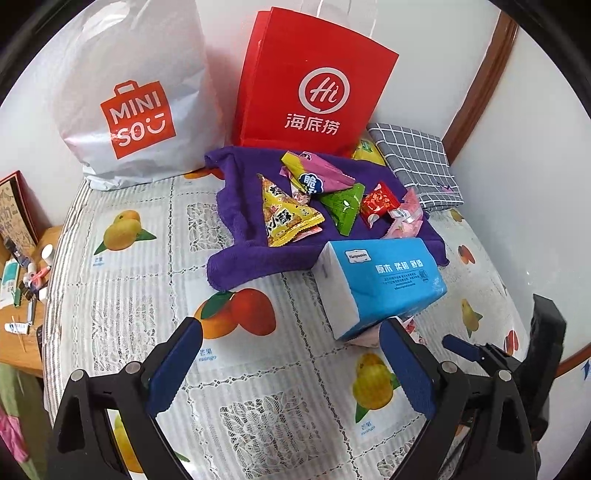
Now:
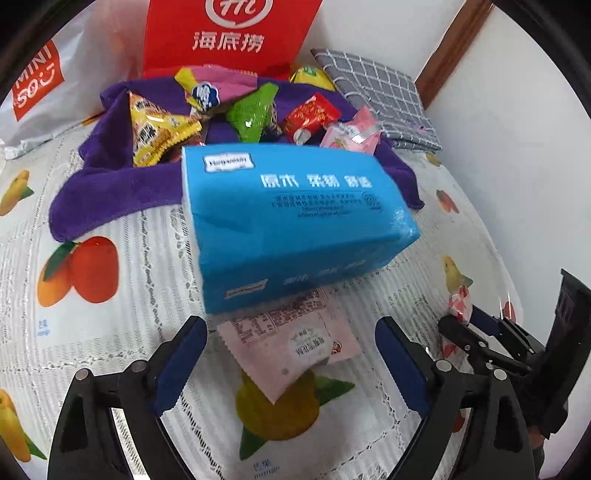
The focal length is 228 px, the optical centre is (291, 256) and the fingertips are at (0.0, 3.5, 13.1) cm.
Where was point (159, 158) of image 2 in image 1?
[293, 236]
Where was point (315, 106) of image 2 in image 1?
[382, 195]
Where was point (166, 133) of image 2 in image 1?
[298, 218]
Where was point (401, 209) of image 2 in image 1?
[437, 277]
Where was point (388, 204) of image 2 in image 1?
[430, 274]
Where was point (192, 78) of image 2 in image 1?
[301, 167]
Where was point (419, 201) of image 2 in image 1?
[446, 260]
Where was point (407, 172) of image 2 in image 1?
[439, 242]
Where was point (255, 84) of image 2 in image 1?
[351, 184]
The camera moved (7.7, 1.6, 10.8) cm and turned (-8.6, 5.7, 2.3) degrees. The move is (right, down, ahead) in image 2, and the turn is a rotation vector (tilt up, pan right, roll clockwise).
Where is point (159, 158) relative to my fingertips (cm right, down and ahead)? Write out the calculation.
In image 1: (293, 236)
Lens distortion: too large to triangulate
Estimated depth: about 14.2 cm
Right of the camera: about -10.2 cm
Down from the camera: about -7.6 cm
From the fingertips = (right, down, depth) - fingertips = (-10.2, -7.6, 14.2) - (0.0, 3.5, 13.1) = (-10.2, -11.1, 1.1) cm
Would closing now pinch that exact spot? no
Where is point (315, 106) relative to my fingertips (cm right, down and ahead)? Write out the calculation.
In image 1: (382, 195)
Lens distortion: too large to triangulate
Estimated depth: about 20.6 cm
Right of the camera: about 2.6 cm
Down from the camera: about -16.3 cm
From the fingertips = (right, down, depth) - fingertips = (2.6, -16.3, 20.6) - (0.0, 3.5, 13.1) = (2.6, -19.8, 7.5) cm
Would closing now pinch that exact spot? no
